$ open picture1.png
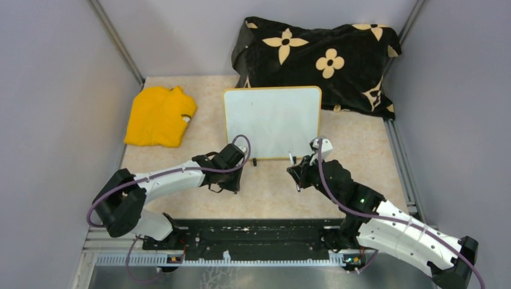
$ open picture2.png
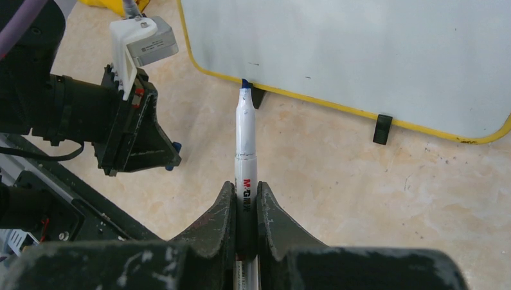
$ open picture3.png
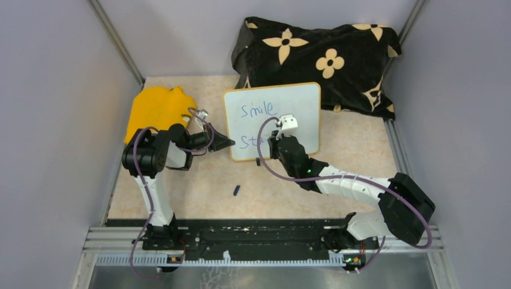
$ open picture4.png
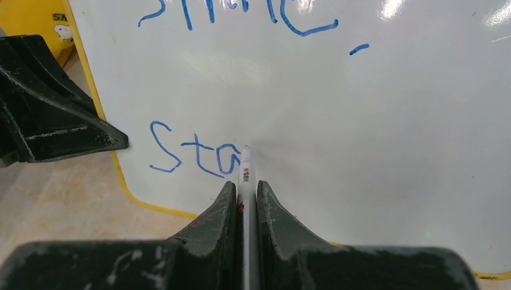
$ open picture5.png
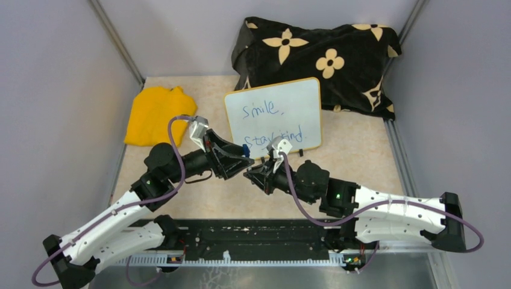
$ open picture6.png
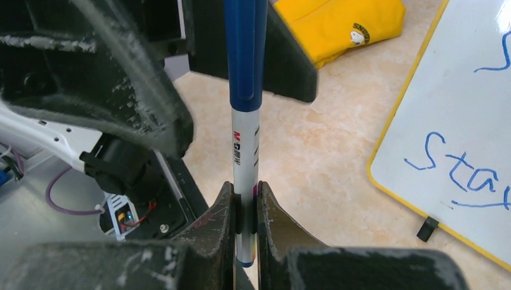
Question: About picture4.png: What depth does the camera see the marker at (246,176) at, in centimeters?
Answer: 16 cm

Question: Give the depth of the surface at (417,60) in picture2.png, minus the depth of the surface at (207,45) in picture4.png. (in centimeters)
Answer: 4 cm

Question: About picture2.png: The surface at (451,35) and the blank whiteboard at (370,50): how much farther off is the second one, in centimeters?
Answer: 4 cm

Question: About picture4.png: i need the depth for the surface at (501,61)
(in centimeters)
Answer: 15 cm

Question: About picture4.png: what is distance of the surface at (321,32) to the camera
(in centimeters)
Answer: 16 cm

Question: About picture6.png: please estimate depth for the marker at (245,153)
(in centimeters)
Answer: 11 cm

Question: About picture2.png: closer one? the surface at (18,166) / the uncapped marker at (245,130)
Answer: The uncapped marker at (245,130)

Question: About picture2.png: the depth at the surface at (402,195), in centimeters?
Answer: 27 cm

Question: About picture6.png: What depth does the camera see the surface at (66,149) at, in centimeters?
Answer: 36 cm

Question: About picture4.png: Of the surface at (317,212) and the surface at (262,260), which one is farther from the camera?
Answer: The surface at (317,212)

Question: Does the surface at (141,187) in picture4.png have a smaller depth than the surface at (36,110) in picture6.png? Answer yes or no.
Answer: No

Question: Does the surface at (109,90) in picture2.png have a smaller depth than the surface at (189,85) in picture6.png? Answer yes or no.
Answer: Yes

